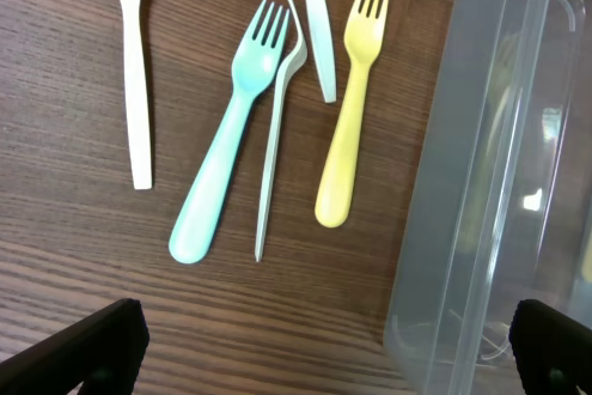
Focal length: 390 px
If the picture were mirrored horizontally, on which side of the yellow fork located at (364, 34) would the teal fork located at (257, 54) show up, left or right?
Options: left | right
right
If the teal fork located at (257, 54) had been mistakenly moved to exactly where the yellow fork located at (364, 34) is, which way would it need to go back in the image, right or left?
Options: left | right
left
